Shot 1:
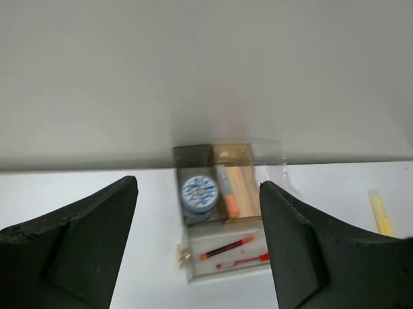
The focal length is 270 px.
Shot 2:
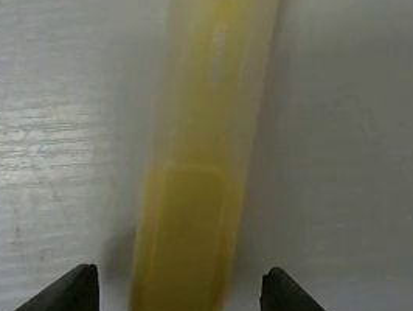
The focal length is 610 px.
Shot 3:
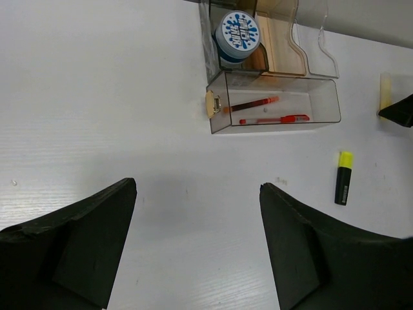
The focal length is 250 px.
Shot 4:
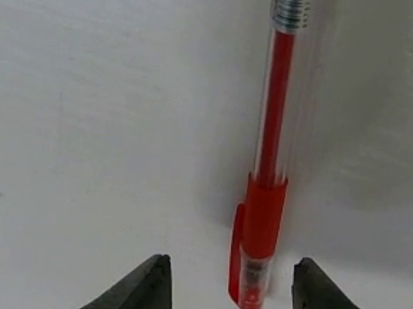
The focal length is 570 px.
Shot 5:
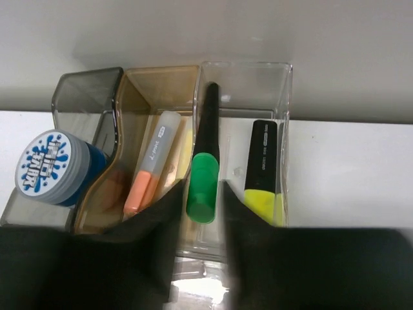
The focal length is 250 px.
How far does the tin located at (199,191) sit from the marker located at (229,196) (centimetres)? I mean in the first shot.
9.6
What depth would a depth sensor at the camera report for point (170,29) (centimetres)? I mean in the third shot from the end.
40.1
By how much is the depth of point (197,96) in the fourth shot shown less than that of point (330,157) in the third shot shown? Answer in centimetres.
36.5
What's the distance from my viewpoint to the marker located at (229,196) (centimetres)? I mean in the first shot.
53.7
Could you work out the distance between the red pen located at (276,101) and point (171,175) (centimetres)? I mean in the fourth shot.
4.4
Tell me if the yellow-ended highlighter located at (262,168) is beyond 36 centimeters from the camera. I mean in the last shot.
No
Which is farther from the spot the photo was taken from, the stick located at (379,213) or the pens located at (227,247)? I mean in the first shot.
stick
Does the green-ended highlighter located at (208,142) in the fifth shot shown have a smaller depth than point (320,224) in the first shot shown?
No
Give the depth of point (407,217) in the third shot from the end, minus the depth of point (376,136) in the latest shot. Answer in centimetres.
33.4
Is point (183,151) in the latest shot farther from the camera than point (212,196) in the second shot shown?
Yes
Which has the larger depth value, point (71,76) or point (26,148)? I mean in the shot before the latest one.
point (26,148)
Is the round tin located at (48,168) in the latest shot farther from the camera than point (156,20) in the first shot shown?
No
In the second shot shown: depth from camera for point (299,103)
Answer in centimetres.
14.6
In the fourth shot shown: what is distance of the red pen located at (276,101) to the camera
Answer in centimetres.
12.9
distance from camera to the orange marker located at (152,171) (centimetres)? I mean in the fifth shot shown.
25.3
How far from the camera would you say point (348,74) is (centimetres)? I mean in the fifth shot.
21.1
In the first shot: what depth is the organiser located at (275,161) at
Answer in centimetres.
59.6
